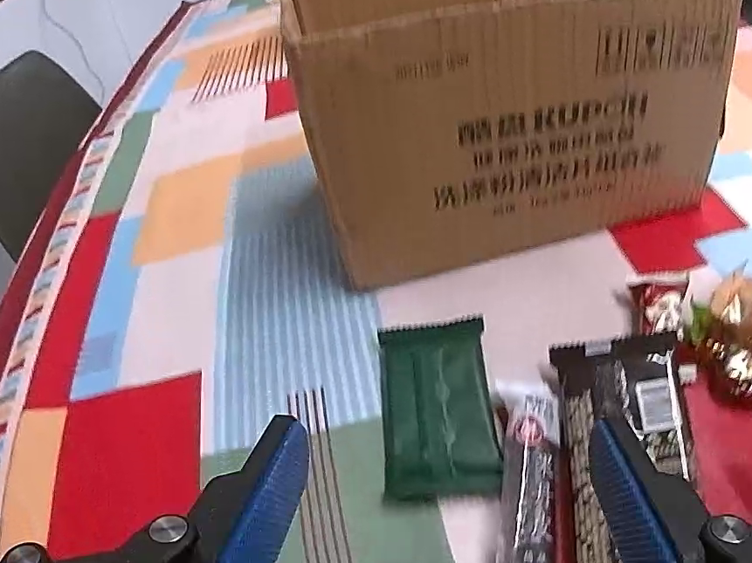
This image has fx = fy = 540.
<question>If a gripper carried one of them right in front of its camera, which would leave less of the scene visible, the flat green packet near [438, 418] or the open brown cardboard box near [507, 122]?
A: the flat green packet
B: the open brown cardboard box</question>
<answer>B</answer>
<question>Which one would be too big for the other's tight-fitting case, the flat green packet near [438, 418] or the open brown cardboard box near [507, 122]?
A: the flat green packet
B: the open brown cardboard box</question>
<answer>B</answer>
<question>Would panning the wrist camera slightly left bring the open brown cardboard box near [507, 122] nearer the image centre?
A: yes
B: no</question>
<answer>B</answer>
